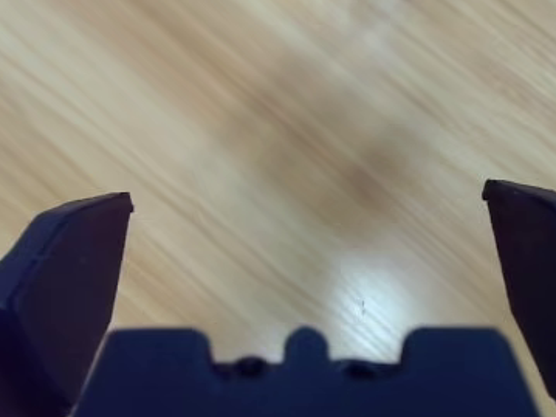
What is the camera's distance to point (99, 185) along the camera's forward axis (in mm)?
302

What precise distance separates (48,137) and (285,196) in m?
0.16

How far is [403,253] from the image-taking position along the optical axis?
281mm

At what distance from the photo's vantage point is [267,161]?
29.2cm

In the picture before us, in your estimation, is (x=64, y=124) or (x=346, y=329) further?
(x=64, y=124)

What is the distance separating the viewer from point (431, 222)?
0.28 metres

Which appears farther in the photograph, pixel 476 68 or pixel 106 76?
pixel 106 76

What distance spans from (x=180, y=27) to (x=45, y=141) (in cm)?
11.4

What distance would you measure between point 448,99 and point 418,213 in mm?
73

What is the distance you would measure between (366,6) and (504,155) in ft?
0.42

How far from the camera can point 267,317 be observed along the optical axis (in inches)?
11.30

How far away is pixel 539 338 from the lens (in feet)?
0.31

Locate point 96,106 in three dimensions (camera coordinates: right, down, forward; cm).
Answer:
(-11.6, -6.6, 30.4)

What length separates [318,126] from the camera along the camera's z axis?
0.29 meters

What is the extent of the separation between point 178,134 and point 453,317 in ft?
0.68

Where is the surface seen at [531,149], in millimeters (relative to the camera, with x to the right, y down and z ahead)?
(157, -36, 277)

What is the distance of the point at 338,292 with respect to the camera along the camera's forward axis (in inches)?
11.16

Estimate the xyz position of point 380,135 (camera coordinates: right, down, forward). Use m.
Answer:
(0.064, -0.046, 0.287)

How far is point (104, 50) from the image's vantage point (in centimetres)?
30.6

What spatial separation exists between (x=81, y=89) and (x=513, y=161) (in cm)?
27.8
